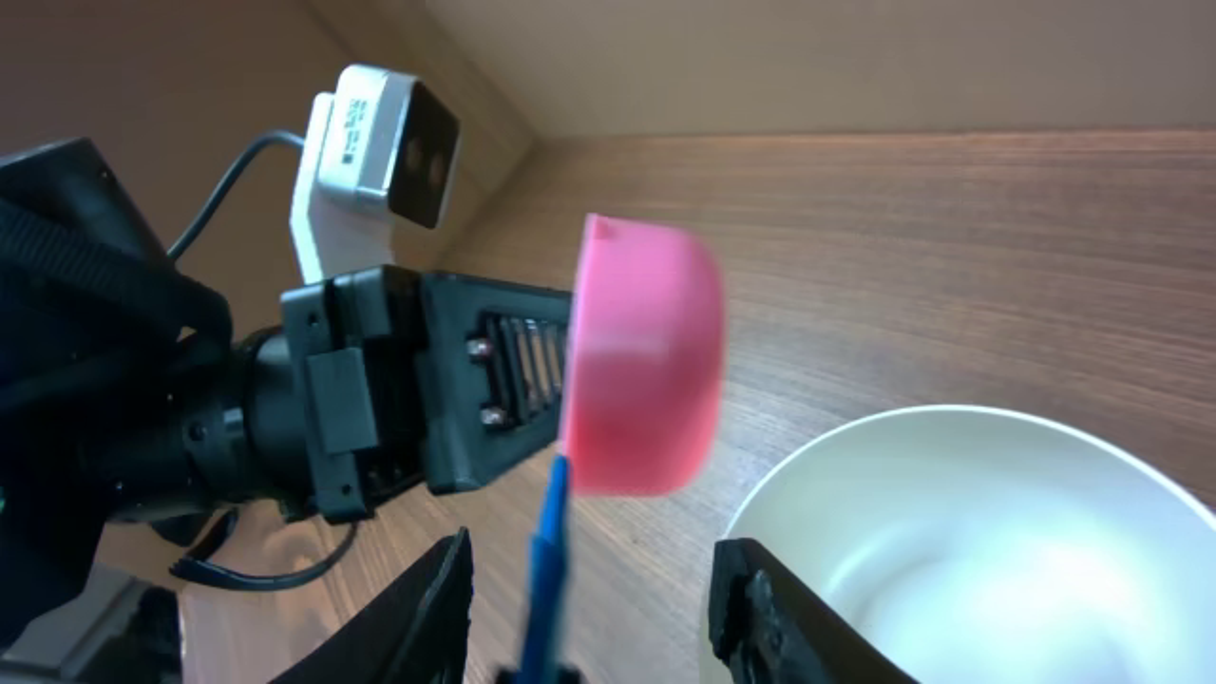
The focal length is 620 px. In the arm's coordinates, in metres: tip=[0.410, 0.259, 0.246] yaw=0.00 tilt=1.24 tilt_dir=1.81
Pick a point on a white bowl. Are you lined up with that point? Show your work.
White bowl: at (998, 544)
Spot straight below the gripper: below the image
Gap right in the image ≈ 0.050 m
Gap up in the image ≈ 0.069 m
Image right, in the arm's axes = (cos(yaw), sin(yaw)) = (cos(0.00), sin(0.00)) = (1.000, 0.000)
Image up, in the arm's axes = (-sin(yaw), cos(yaw)) = (0.000, 1.000)
Move = gap right × image right + gap up × image up = 0.050 × (1.000, 0.000) + 0.069 × (0.000, 1.000) = (0.050, 0.069) m
Target = tip + move = (0.410, 0.259) + (0.050, 0.069) = (0.460, 0.328) m
Distance to move = √(0.050² + 0.069²) = 0.085 m
Lined up (within 0.02 m)? 0.085 ≥ 0.02, so no
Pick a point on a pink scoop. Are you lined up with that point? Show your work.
Pink scoop: at (648, 341)
Spot straight below the gripper: below the image
Gap right in the image ≈ 0.005 m
Gap up in the image ≈ 0.052 m
Image right, in the arm's axes = (cos(yaw), sin(yaw)) = (cos(0.00), sin(0.00)) = (1.000, 0.000)
Image up, in the arm's axes = (-sin(yaw), cos(yaw)) = (0.000, 1.000)
Move = gap right × image right + gap up × image up = 0.005 × (1.000, 0.000) + 0.052 × (0.000, 1.000) = (0.005, 0.052) m
Target = tip + move = (0.410, 0.259) + (0.005, 0.052) = (0.415, 0.311) m
Distance to move = √(0.005² + 0.052²) = 0.052 m
Lined up (within 0.02 m)? 0.052 ≥ 0.02, so no
